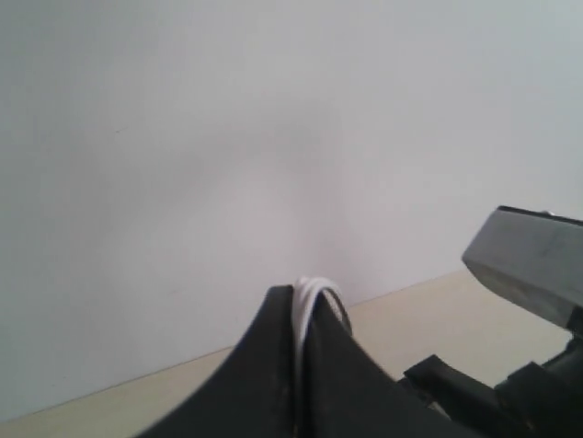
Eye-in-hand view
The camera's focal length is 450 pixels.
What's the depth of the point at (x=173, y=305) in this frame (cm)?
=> approx. 63.2 cm
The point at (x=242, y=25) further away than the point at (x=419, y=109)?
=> no
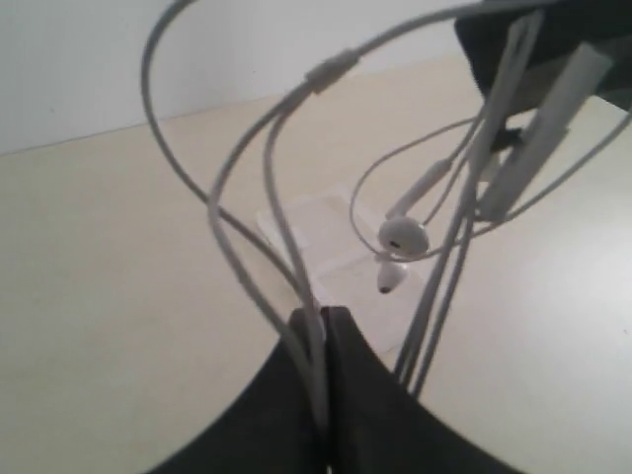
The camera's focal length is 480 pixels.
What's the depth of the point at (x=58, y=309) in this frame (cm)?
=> approx. 38.7 cm
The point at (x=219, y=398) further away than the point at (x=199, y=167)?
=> no
